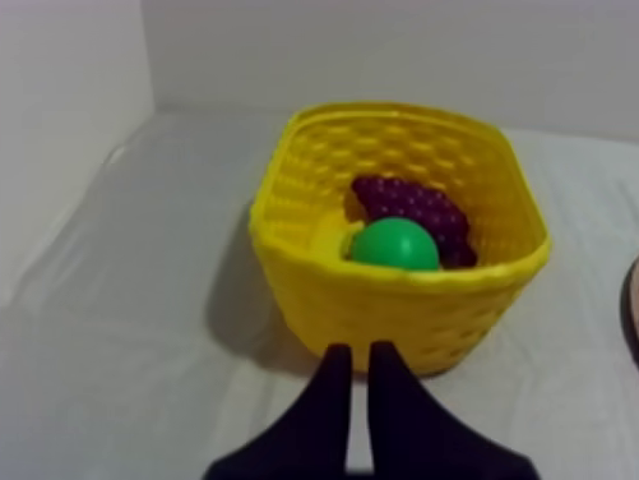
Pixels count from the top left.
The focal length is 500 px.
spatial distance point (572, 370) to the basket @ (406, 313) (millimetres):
152
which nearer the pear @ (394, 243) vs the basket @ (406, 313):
basket
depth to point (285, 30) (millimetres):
613
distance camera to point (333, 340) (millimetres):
312
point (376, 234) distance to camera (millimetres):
367
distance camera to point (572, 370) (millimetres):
319
